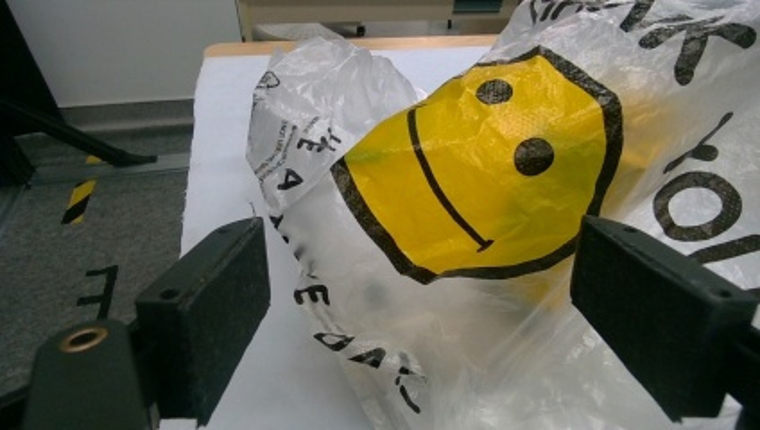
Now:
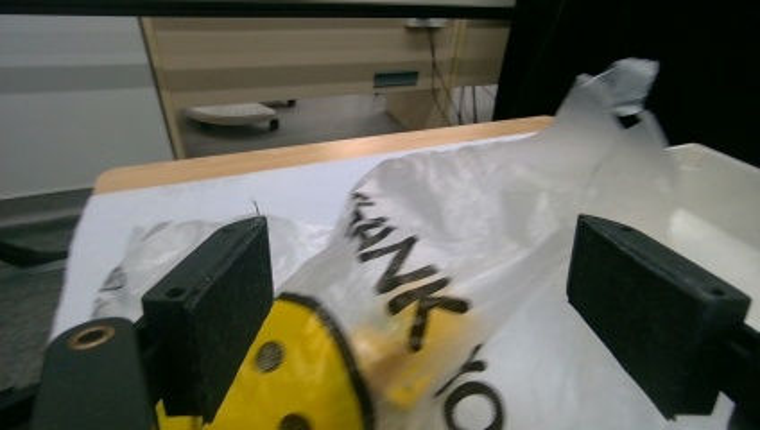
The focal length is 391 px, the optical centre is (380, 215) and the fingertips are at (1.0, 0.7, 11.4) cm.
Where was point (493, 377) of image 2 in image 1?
[723, 168]
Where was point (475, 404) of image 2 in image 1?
[698, 196]
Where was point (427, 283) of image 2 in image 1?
[687, 23]
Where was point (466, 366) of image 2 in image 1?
[696, 149]
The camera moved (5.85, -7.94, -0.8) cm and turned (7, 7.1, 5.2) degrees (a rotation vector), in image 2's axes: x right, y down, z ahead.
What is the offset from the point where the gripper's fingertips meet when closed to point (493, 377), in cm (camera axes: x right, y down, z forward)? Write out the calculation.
In image 1: (723, 168)
Lens distortion: small
With the camera's turn undone = (723, 168) rotated by (-7, -7.1, -5.2) degrees = (639, 192)
Disparity in y = 192 - 377 = -185 px
Pixels from centre = 192 - 215 = -23 px
Depth = (focal length * move down - pixels from centre * move ahead) / disparity = (391 * (-7.94) - (-23) * (-0.8)) / (-185) = (-3104.54 - 18.4) / (-185) = -3122.94 / (-185) = 16.9 cm
Right of the camera = (x - centre x) * depth / focal length = (493 - 380) * 16.9 / 391 = 4.9 cm
Down from the camera = (y - centre y) * depth / focal length = (377 - 215) * 16.9 / 391 = 7.0 cm
Offset = (right, down, depth) - fingertips = (4.9, 7.0, 16.9) - (1.0, 0.7, 11.4) = (3.9, 6.3, 5.5) cm
Would the fingertips close on that exact spot? no
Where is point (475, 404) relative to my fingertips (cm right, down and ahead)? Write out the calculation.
In image 1: (698, 196)
Lens distortion: small
With the camera's turn undone = (698, 196) rotated by (-7, -7.1, -5.2) degrees = (623, 219)
Disparity in y = 219 - 404 = -185 px
Pixels from centre = 219 - 215 = 4 px
Depth = (focal length * move down - pixels from centre * move ahead) / disparity = (391 * (-7.94) - 4 * (-0.8)) / (-185) = (-3104.54 - (-3.2)) / (-185) = -3101.34 / (-185) = 16.8 cm
Right of the camera = (x - centre x) * depth / focal length = (475 - 380) * 16.8 / 391 = 4.1 cm
Down from the camera = (y - centre y) * depth / focal length = (404 - 215) * 16.8 / 391 = 8.1 cm
Offset = (right, down, depth) - fingertips = (4.1, 8.1, 16.8) - (1.0, 0.7, 11.4) = (3.1, 7.4, 5.4) cm
Would the fingertips close on that exact spot? no
